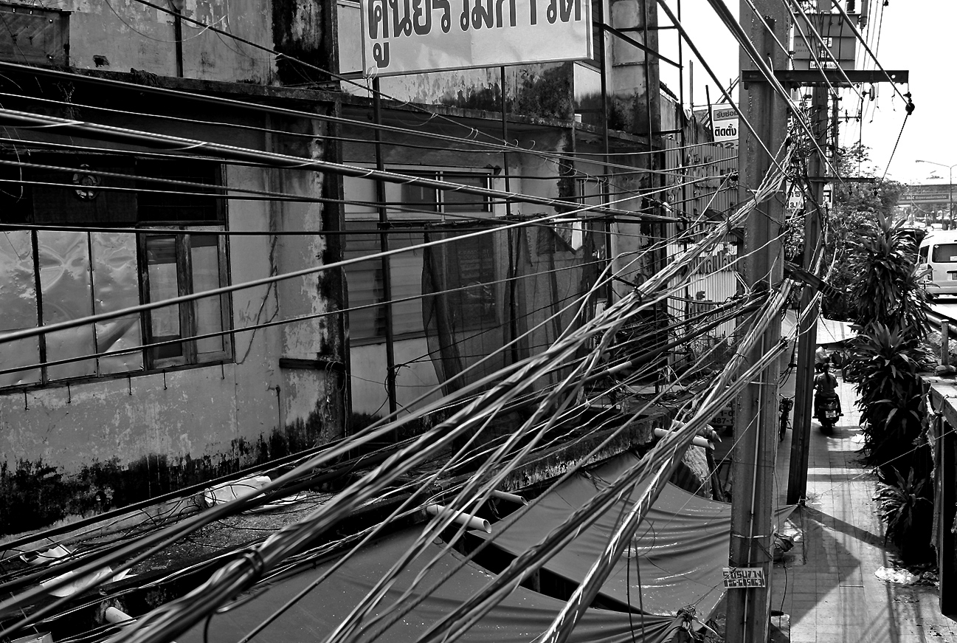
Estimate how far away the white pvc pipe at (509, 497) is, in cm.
785.5
